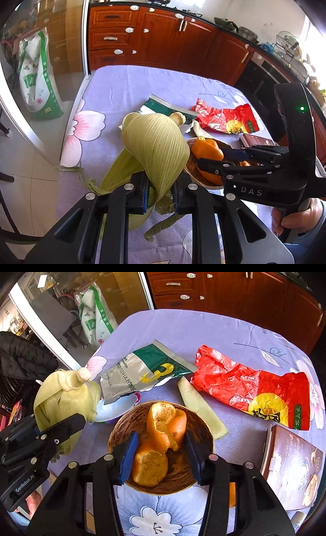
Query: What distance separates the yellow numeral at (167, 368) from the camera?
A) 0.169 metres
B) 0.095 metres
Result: A)
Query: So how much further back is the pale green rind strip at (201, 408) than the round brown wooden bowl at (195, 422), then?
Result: 0.021 metres.
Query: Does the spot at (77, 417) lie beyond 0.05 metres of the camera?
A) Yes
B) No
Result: A)
